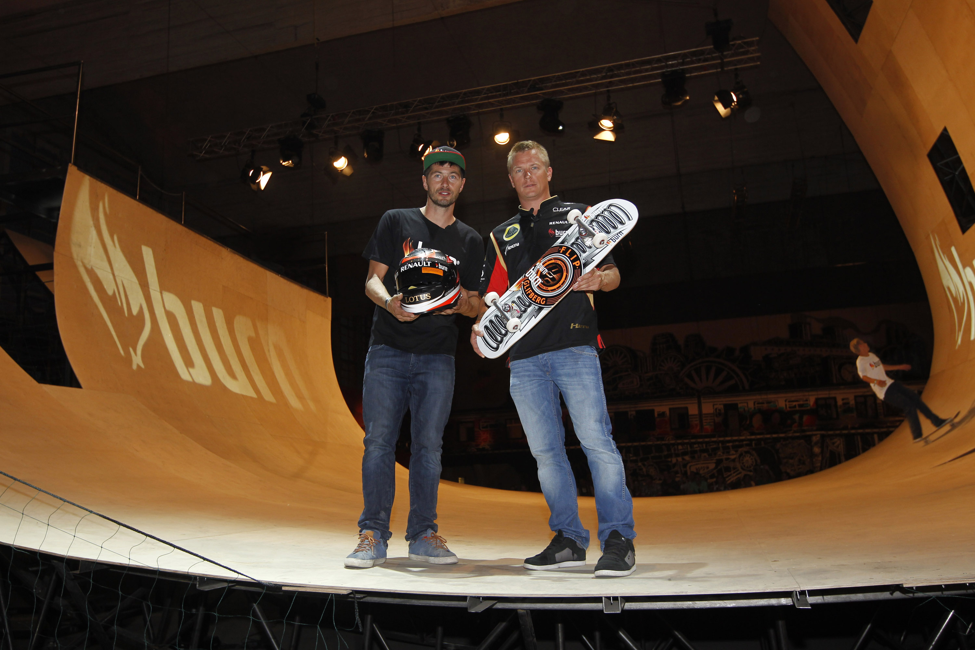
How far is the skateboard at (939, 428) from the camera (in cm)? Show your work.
Edges: (913, 443), (959, 412)
Real span ≈ 45.8 cm
Span in the image = √((959 - 913)² + (443 - 412)²) = 55 px
Focal length ≈ 640 px
Distance = focal length × real span / span in the image = 640 × 45.8 / 55 = 532.9 cm
